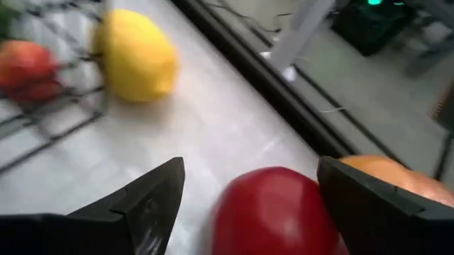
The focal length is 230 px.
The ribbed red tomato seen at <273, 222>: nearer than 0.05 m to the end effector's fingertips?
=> Yes
